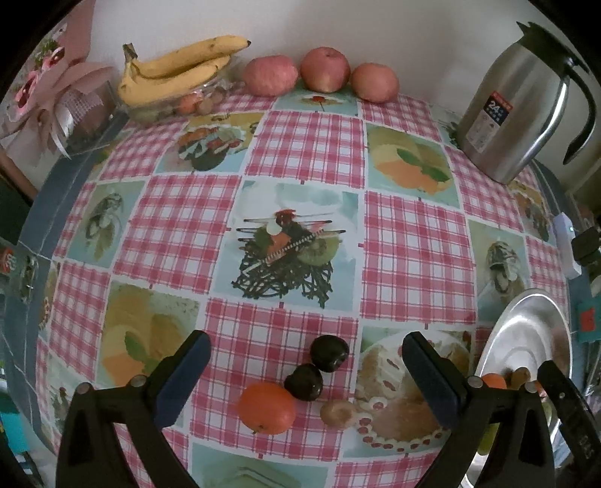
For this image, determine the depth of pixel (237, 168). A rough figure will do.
22 centimeters
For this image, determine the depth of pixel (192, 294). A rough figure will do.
18 centimeters
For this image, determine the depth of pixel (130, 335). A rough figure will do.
16 centimeters
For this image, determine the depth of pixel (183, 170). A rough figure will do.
22 centimeters
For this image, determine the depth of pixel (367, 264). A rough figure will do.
19 centimeters
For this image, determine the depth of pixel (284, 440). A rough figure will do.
14 centimeters
